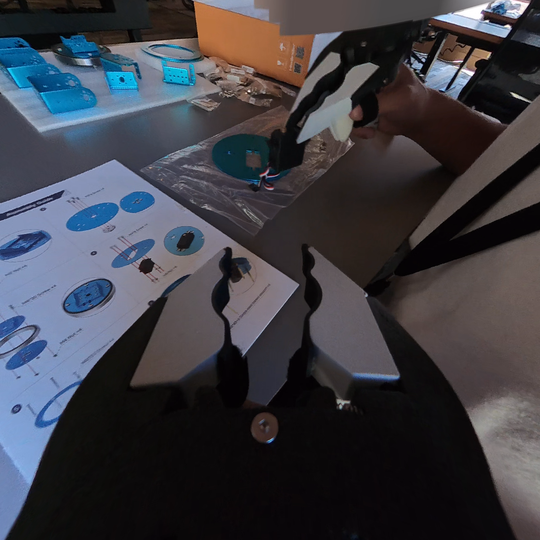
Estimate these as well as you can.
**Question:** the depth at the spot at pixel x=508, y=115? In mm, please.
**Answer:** 1643 millimeters

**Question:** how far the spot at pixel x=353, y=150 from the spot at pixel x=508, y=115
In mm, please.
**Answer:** 2219 millimeters

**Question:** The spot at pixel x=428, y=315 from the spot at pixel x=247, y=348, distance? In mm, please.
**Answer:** 163 millimeters

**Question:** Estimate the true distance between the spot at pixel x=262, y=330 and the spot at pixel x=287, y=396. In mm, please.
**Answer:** 53 millimeters

